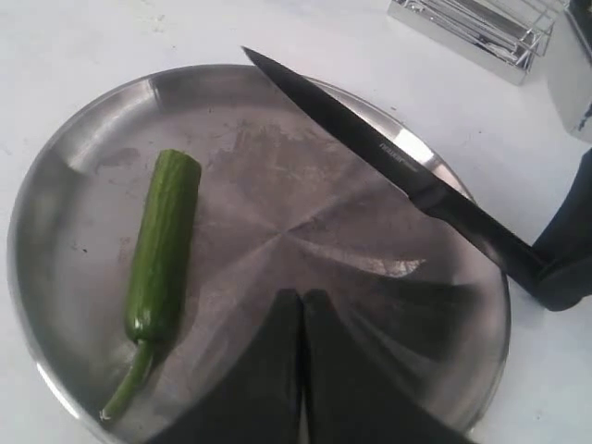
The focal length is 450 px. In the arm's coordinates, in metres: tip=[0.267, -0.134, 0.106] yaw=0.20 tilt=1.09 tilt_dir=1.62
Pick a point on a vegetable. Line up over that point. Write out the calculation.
Vegetable: at (162, 244)
Going straight down, the gripper lands at: (235, 418)
Offset right in the picture ≈ -0.043 m
Offset up in the picture ≈ 0.066 m
Picture right, in the arm's axes = (cos(yaw), sin(yaw)) = (cos(0.20), sin(0.20)) = (0.980, 0.199)
Picture up, in the arm's axes = (-sin(yaw), cos(yaw)) = (-0.199, 0.980)
Move = offset right · picture right + offset up · picture up = -0.043 · (0.980, 0.199) + 0.066 · (-0.199, 0.980) = (-0.055, 0.056) m
New position = tip + move = (0.267, -0.134) + (-0.055, 0.056) = (0.212, -0.078) m
Distance to move = √((-0.055)² + 0.056²) = 0.078 m
Lined up to begin with (within 0.02 m)? 0.078 ≥ 0.02, so no
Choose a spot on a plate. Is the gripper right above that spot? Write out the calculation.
Plate: at (55, 185)
Going straight down, the gripper lands at: (235, 418)
Offset right in the picture ≈ -0.099 m
Offset up in the picture ≈ 0.098 m
Picture right, in the arm's axes = (cos(yaw), sin(yaw)) = (cos(0.20), sin(0.20)) = (0.980, 0.199)
Picture up, in the arm's axes = (-sin(yaw), cos(yaw)) = (-0.199, 0.980)
Move = offset right · picture right + offset up · picture up = -0.099 · (0.980, 0.199) + 0.098 · (-0.199, 0.980) = (-0.117, 0.076) m
New position = tip + move = (0.267, -0.134) + (-0.117, 0.076) = (0.150, -0.058) m
Distance to move = √((-0.117)² + 0.076²) = 0.140 m
Lined up (within 0.02 m)? 0.140 ≥ 0.02, so no
